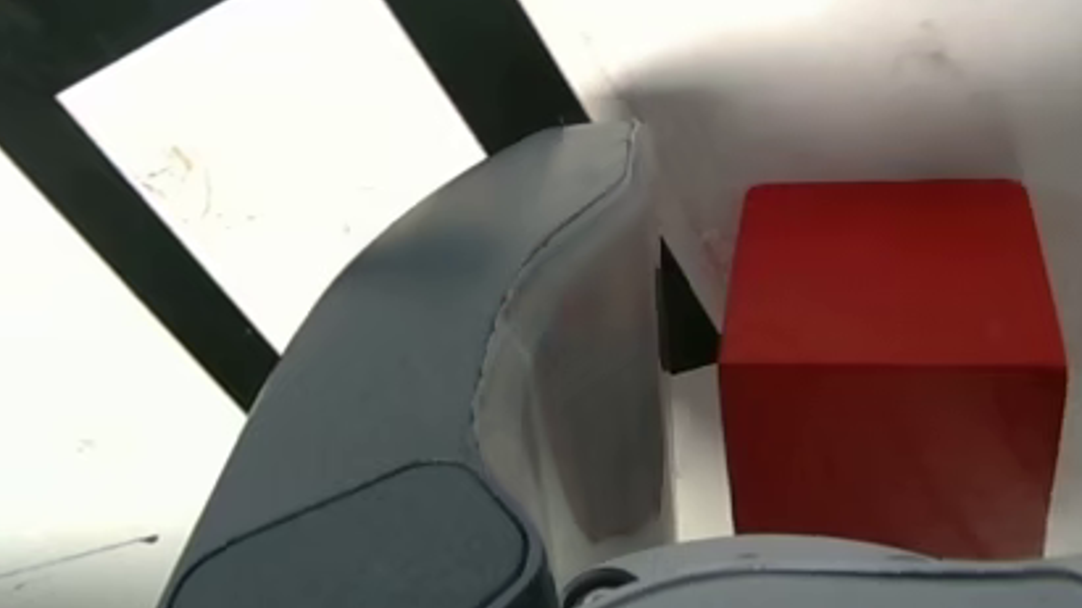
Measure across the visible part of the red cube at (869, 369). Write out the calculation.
Physical size ≈ 3.9 cm
Edges: (720, 369), (1064, 369)
Size in the image = 1064 - 720 = 344 px
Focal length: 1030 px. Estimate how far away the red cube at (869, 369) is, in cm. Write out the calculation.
Distance = focal length * physical size / size in the image = 1030 * 3.9 / 344 = 11.7 cm
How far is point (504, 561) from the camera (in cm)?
7.0
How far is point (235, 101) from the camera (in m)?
0.160
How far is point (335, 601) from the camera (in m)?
0.069
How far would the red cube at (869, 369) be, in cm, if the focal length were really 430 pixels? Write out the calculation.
Distance = focal length * physical size / size in the image = 430 * 3.9 / 344 = 4.9 cm
